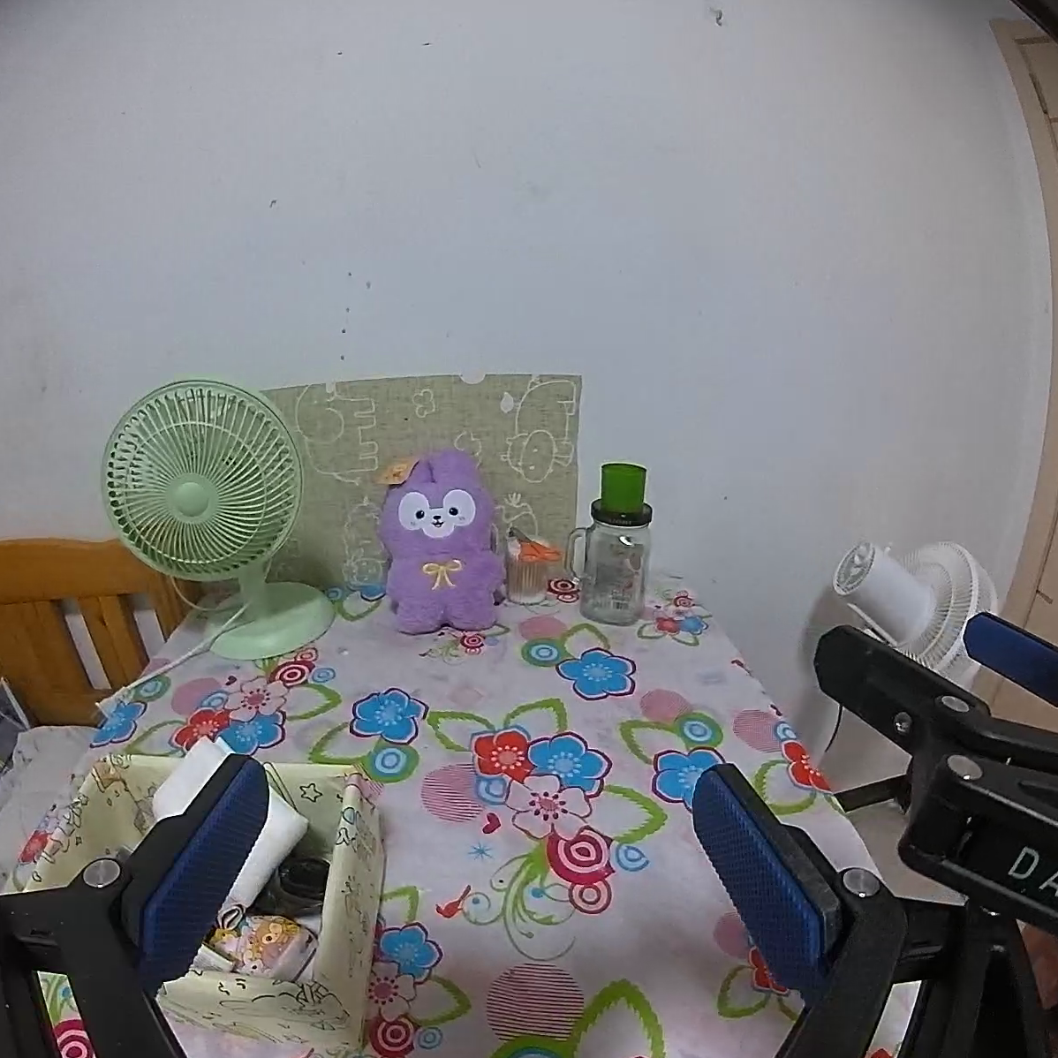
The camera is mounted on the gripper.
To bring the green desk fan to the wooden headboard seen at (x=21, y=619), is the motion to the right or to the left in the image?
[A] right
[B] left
B
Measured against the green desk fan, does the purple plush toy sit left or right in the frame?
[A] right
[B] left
A
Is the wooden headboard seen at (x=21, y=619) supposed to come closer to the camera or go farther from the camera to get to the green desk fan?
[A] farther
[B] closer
B
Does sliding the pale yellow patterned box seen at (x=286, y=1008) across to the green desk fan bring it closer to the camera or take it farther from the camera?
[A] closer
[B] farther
B
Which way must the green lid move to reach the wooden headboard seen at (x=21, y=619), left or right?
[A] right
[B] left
B
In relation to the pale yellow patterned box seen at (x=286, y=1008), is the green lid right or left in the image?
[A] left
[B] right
B
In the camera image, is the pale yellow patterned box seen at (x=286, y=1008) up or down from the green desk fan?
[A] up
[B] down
B
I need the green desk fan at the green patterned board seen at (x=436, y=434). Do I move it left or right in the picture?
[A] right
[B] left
A
